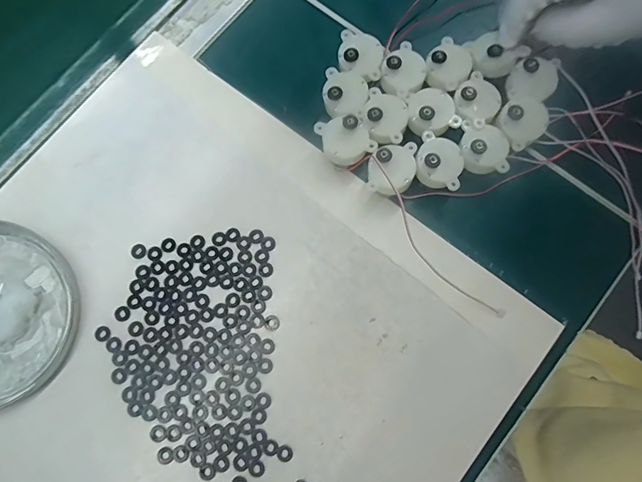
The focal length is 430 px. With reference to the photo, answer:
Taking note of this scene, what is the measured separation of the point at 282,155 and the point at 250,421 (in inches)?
7.52

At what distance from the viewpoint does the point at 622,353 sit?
44.0 cm

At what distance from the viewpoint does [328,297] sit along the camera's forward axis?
298mm

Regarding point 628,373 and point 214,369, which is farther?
point 628,373

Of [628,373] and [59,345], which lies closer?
[59,345]

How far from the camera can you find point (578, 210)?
0.31 meters

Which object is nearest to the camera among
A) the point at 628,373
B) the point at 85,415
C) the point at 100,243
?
the point at 85,415

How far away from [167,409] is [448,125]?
10.75 inches

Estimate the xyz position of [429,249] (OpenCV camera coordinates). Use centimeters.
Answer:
(7.8, 0.6, 30.6)

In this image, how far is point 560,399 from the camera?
0.35 meters

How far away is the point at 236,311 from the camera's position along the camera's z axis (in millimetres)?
294

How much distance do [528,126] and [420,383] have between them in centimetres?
19.1

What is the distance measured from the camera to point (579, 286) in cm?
30.1

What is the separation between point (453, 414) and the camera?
27.2 centimetres

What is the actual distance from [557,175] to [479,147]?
0.07 m

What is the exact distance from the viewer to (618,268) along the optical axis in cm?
30.1

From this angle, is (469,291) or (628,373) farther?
(628,373)

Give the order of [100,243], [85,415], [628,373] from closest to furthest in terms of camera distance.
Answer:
[85,415] → [100,243] → [628,373]

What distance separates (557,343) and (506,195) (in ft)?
0.36

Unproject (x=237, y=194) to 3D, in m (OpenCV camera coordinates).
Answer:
(-0.061, -0.033, 0.318)

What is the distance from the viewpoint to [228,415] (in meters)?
0.28

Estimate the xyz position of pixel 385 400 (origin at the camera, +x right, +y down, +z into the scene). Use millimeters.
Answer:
(43, 106, 276)
